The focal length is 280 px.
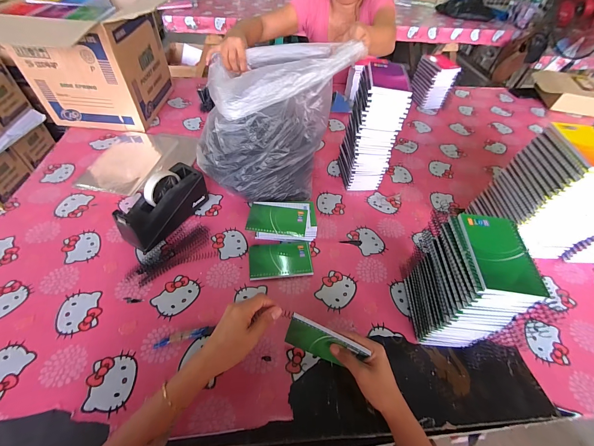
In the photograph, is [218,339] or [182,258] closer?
[218,339]

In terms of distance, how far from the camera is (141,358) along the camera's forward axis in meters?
0.475

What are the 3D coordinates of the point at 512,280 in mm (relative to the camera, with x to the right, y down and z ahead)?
(280, 75, 358)

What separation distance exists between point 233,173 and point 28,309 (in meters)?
0.472

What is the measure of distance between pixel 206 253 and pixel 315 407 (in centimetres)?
36.7

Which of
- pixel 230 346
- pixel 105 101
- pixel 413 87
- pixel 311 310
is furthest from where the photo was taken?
pixel 413 87

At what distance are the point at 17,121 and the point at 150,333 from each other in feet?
7.271

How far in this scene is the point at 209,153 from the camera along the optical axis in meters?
0.661

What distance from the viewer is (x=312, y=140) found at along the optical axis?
0.705 m

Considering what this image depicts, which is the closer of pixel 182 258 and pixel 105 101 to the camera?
pixel 182 258

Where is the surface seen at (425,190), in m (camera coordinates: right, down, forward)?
(0.373, -0.095, 0.801)

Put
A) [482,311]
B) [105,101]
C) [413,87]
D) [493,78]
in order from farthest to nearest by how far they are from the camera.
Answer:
[493,78], [413,87], [105,101], [482,311]

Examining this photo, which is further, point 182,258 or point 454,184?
point 454,184

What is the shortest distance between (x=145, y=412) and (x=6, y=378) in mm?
288

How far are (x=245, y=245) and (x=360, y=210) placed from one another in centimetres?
31.3

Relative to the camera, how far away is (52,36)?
28.29 inches

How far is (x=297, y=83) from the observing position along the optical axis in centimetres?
59.0

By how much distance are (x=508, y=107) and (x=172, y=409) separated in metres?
1.552

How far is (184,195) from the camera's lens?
632 millimetres

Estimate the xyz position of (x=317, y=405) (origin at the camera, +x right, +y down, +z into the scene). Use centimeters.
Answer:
(3.3, 29.5, 44.6)

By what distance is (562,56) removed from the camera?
1.750 m

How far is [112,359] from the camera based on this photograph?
471 millimetres

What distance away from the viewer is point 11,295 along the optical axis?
532 mm
